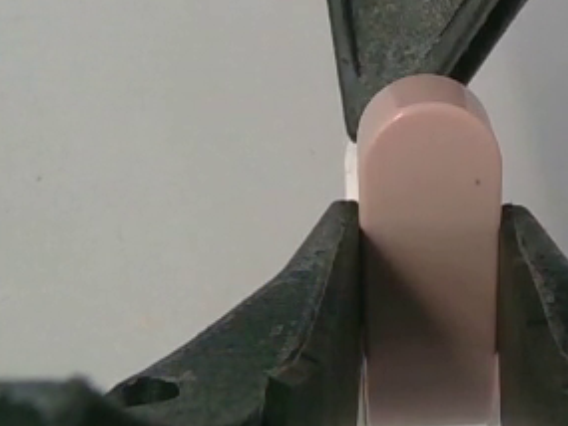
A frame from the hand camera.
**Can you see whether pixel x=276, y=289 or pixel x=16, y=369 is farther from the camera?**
pixel x=16, y=369

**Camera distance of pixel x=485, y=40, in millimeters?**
172

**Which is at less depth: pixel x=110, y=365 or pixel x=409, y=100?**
pixel x=409, y=100

